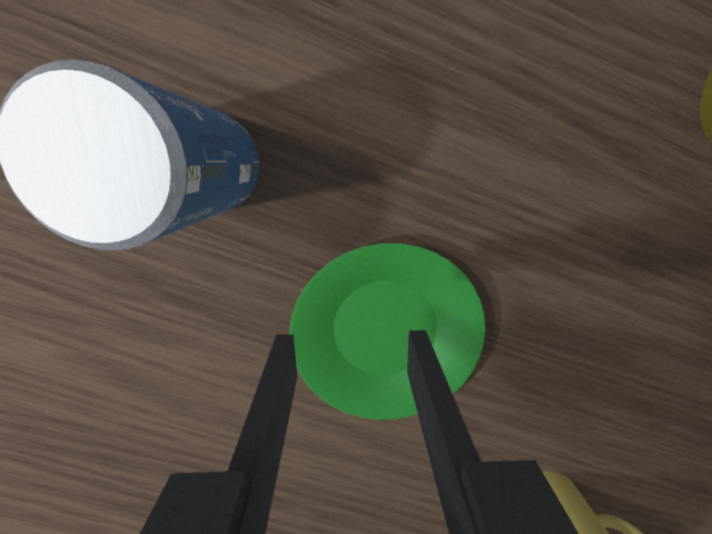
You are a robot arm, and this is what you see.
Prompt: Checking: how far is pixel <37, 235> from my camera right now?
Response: Around 24.9 centimeters

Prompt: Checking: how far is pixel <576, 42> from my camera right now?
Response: Around 22.4 centimeters

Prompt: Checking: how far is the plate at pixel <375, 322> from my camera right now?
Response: Around 27.3 centimeters

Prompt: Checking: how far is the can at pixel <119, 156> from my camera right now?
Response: Around 12.1 centimeters

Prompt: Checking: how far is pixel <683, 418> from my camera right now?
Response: Around 31.6 centimeters

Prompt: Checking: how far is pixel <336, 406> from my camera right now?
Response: Around 27.7 centimeters

